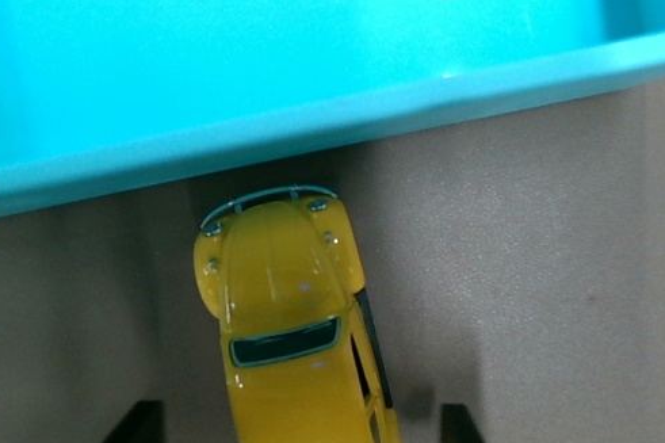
**Question:** need the TCP aimed at the car near (x=298, y=363), camera frame up or down? Use a full sentence.
**Answer:** For pointing at the car near (x=298, y=363), the required shift in the wrist image is up.

**Question:** Along the viewing direction, how far away is the car near (x=298, y=363)? Use a full sentence.
**Answer:** The range from the camera to the car near (x=298, y=363) is 13.3 cm.

